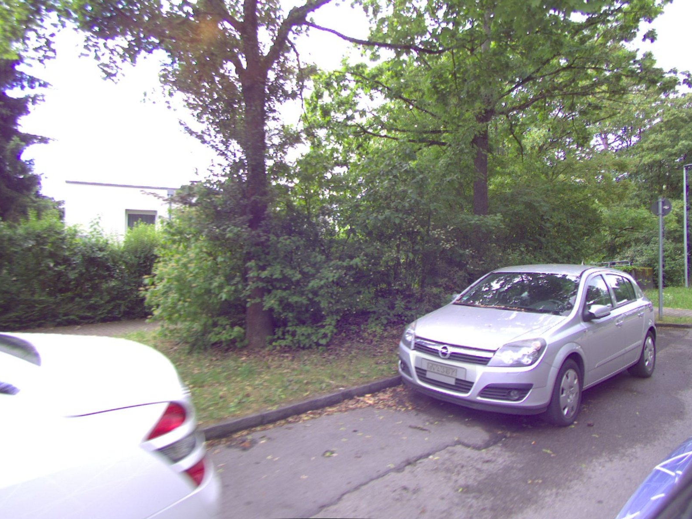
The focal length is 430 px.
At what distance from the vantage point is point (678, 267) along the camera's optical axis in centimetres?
2189

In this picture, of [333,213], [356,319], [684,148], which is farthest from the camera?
[684,148]

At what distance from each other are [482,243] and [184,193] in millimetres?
5602

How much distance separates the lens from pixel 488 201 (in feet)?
36.8

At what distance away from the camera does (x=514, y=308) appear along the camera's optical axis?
15.8ft

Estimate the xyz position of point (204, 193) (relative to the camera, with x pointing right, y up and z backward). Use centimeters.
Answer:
(-195, 87, -582)

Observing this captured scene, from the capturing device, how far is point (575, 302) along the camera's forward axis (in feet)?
15.2

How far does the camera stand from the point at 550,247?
1198cm

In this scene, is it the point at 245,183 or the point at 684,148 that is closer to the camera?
the point at 245,183

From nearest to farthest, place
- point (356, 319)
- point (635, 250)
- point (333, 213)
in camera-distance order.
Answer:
1. point (356, 319)
2. point (333, 213)
3. point (635, 250)

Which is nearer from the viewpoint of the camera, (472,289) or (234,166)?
(472,289)

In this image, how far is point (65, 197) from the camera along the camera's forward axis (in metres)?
15.4

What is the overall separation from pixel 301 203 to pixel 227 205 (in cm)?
144

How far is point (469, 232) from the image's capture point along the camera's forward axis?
9.12 metres

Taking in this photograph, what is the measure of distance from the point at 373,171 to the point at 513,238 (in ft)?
16.6

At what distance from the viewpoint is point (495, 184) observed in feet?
43.5

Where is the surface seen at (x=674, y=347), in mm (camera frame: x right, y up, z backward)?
(5637, -1445, -7700)

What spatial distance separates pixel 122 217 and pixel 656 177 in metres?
29.9

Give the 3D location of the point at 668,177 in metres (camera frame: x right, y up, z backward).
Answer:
(19.80, 4.83, -27.39)

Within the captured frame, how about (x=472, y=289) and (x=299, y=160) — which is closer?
(x=472, y=289)

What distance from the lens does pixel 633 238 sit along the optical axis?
24.9 metres

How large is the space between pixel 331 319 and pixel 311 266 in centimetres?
99

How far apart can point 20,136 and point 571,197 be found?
47.8 ft
